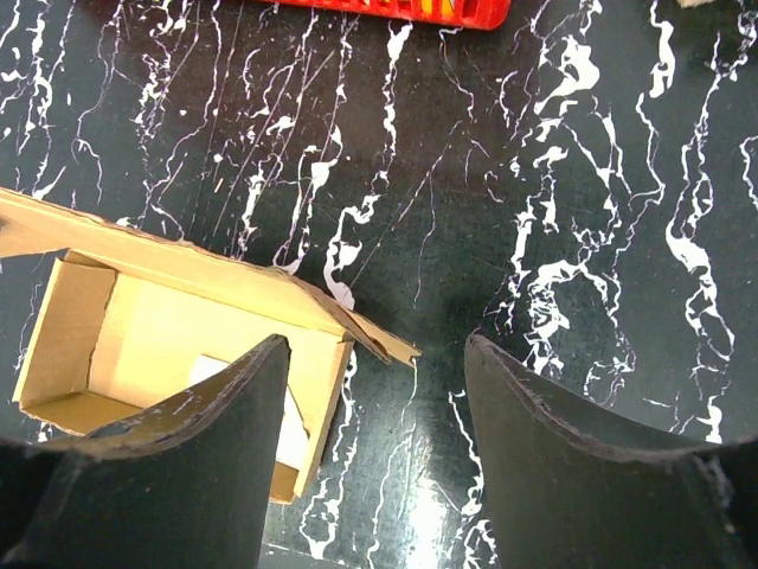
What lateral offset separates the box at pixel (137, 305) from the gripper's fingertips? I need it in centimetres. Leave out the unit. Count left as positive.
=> 16.9
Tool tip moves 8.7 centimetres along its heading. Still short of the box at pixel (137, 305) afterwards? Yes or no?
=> Yes
